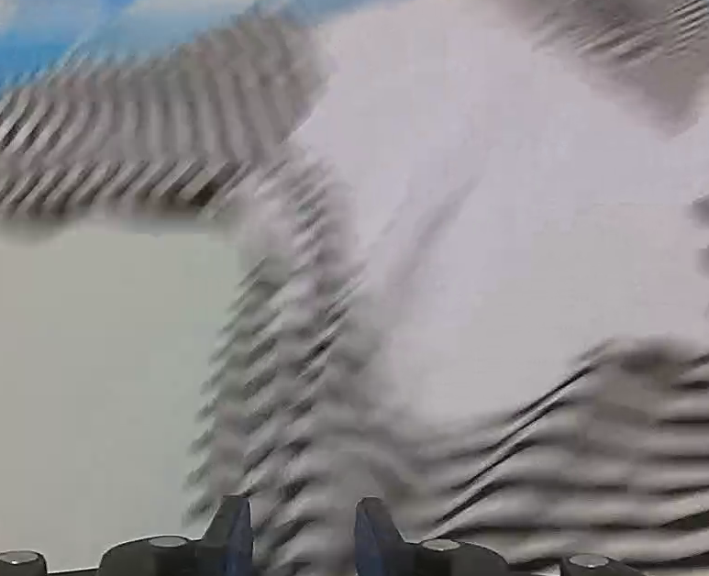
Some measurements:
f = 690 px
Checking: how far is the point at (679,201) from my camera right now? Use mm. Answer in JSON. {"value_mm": 319}
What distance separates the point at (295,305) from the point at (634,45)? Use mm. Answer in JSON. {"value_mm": 356}
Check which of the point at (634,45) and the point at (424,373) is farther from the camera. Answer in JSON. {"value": "point at (634,45)"}
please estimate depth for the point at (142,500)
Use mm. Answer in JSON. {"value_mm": 202}
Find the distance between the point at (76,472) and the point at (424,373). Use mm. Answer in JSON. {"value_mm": 125}
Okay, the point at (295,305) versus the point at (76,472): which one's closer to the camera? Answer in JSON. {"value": "point at (76,472)"}
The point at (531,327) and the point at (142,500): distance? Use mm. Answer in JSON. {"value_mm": 154}
